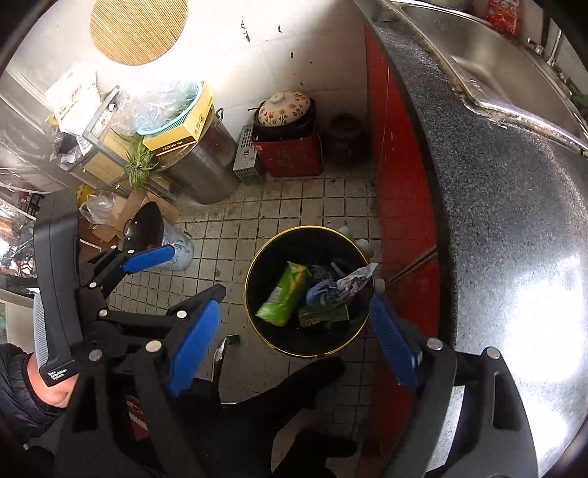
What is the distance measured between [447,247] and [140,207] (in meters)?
1.218

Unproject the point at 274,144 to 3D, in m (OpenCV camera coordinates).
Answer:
(-0.083, -0.384, 0.842)

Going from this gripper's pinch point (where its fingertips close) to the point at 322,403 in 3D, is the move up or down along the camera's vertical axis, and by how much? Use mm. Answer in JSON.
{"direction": "down", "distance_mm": 621}

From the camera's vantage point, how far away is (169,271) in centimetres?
109.8

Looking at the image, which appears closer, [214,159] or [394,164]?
[394,164]

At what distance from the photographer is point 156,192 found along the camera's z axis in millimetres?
1050

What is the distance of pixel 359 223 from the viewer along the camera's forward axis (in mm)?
936

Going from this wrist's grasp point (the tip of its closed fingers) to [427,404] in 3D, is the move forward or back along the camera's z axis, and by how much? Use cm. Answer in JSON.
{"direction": "back", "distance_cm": 8.4}

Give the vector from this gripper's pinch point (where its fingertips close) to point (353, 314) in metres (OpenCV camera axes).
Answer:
(0.145, 0.150, 0.410)

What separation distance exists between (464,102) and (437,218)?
0.453 ft

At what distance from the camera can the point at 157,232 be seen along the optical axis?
0.827 metres

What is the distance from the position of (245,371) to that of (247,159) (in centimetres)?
96.1

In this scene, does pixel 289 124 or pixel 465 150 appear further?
pixel 289 124

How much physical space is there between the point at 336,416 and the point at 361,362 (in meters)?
0.269

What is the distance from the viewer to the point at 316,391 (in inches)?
27.11

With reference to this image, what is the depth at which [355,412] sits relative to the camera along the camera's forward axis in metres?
0.696

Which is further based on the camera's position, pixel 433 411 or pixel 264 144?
pixel 264 144

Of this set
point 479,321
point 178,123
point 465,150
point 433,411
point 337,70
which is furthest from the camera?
point 337,70

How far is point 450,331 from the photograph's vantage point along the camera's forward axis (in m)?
0.107

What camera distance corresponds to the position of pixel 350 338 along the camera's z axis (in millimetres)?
369

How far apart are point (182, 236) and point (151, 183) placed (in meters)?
0.344

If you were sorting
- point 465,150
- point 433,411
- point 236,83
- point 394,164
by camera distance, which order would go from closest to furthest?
point 433,411, point 465,150, point 394,164, point 236,83

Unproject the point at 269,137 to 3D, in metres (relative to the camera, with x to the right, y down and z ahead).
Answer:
(-0.105, -0.411, 0.829)

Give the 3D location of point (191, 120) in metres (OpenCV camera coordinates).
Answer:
(-0.390, -0.452, 0.691)

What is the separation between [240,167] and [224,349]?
0.805m

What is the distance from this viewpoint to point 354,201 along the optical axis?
971 millimetres

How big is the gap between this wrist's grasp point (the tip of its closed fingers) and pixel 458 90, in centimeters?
25.5
